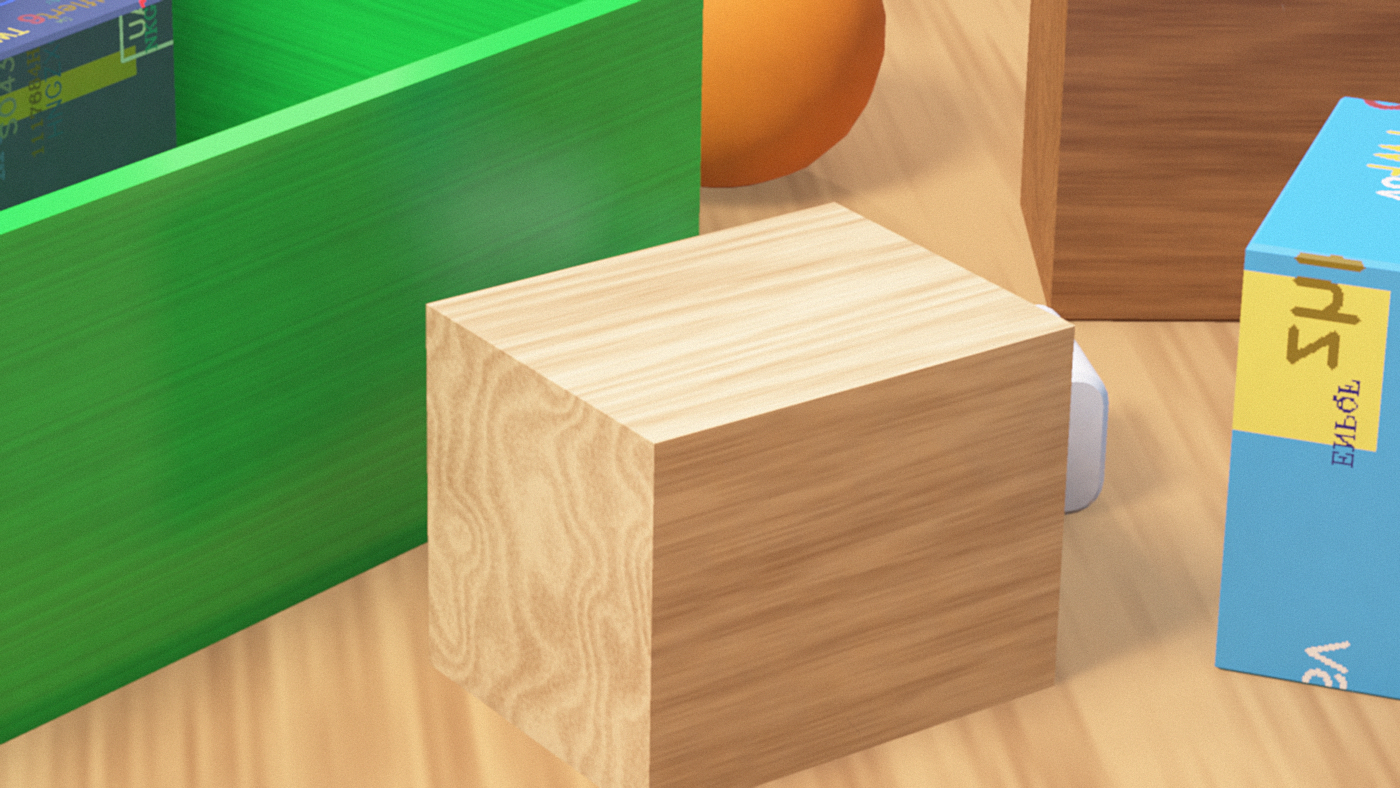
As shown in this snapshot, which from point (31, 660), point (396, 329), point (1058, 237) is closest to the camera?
point (31, 660)

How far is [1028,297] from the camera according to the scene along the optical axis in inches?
29.80

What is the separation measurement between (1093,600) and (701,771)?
8.7 centimetres

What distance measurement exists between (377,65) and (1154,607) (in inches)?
6.57

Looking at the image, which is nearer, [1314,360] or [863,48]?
[1314,360]

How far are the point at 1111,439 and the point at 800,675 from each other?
125 mm

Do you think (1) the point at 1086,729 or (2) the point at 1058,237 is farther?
(2) the point at 1058,237

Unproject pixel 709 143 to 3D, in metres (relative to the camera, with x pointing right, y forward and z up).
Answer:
(0.002, 0.777, 0.045)

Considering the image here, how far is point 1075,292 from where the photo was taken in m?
0.74

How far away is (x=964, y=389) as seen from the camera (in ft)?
1.95

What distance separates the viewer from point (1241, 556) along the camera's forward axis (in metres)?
0.62

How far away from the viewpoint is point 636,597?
0.58m

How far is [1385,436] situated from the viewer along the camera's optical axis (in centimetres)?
60.7

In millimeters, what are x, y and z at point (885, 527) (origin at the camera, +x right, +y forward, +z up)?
(25, 594, -18)

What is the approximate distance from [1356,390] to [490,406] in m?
0.12

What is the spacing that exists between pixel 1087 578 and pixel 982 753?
2.30 inches

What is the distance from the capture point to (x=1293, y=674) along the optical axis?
626mm

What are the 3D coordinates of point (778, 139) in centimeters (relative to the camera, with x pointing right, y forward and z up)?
(1.4, 77.9, 4.6)

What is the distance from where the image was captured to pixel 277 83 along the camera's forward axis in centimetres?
74.1

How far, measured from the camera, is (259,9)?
0.74m

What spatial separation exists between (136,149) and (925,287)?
0.466ft

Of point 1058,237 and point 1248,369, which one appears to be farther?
point 1058,237

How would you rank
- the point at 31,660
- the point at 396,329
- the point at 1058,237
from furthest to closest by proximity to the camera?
the point at 1058,237 > the point at 396,329 > the point at 31,660
